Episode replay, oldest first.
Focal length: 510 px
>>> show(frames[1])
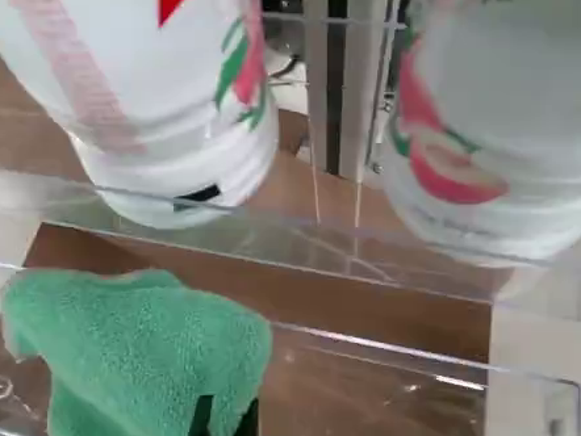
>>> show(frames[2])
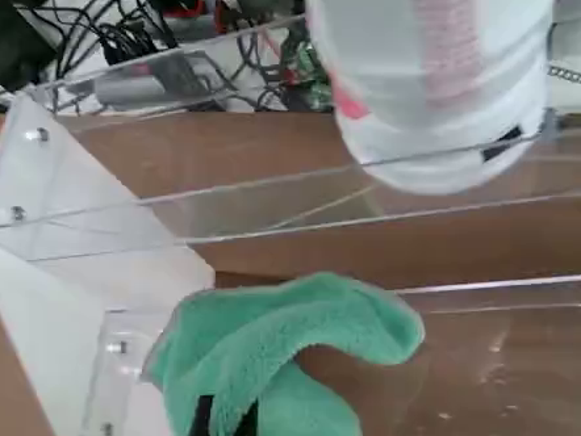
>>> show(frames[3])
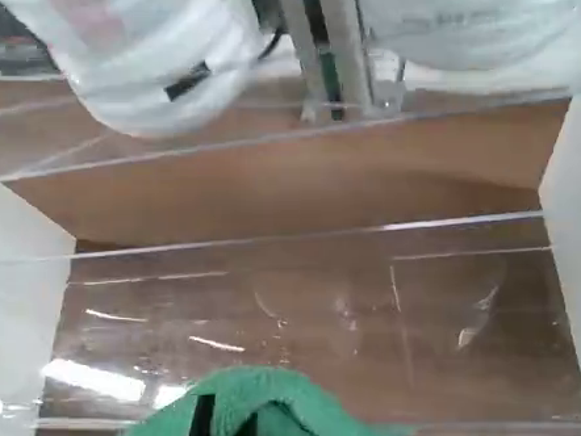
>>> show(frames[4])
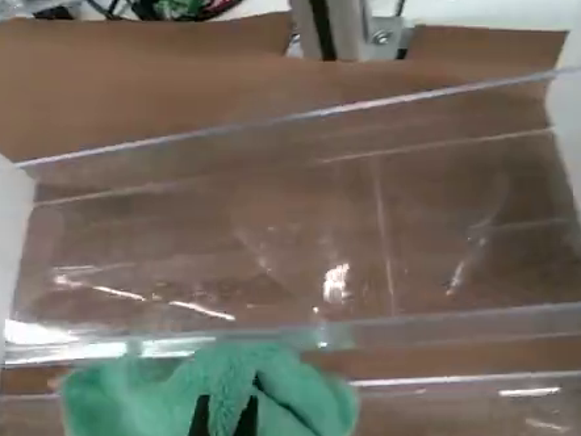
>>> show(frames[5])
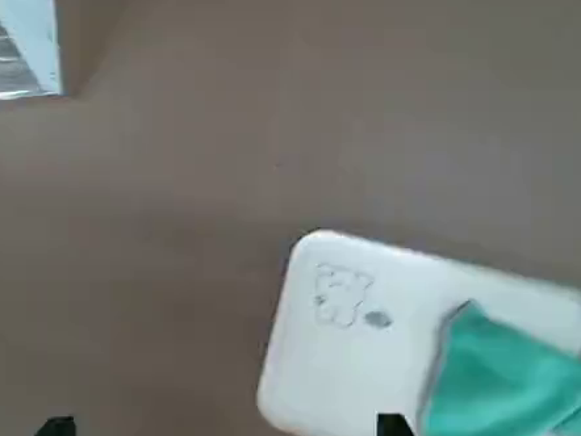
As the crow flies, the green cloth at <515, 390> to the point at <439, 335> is 83 millimetres.
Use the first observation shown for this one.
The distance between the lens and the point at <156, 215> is 153 millimetres.
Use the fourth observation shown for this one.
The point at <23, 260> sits 338 millimetres from the camera.
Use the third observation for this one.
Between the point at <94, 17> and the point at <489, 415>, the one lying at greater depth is the point at <489, 415>.
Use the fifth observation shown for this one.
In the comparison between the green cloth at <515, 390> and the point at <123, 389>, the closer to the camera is the green cloth at <515, 390>.
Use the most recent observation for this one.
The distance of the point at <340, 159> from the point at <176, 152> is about 178 millimetres.
